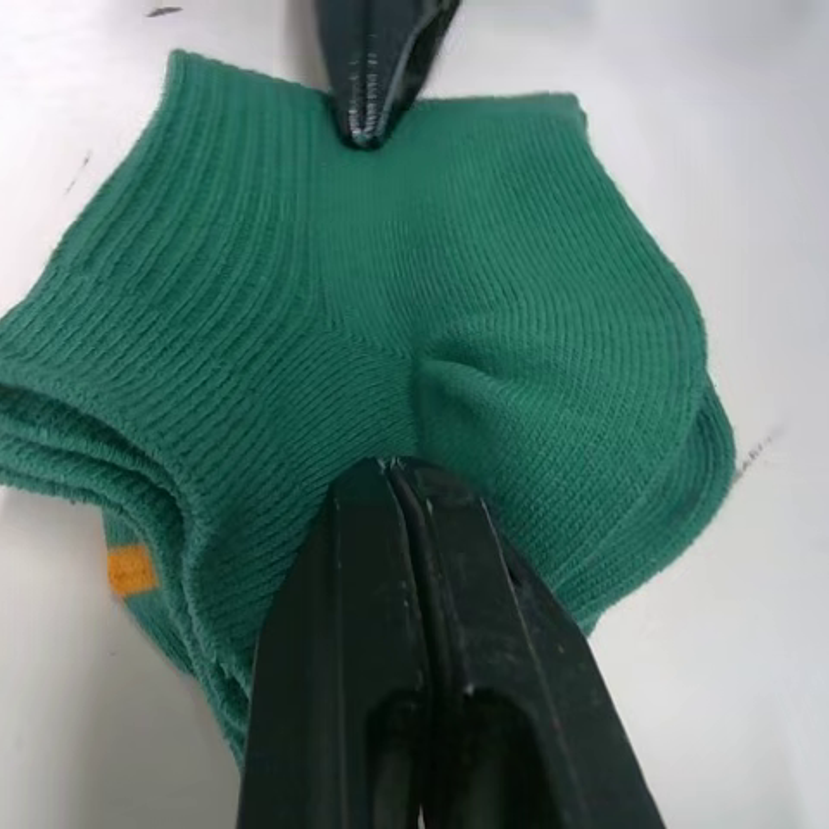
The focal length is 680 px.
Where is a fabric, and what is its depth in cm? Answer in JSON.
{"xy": [277, 306], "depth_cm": 10.2}
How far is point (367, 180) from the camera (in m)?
0.121
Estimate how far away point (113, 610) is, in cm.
9.3
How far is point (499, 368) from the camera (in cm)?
9.6
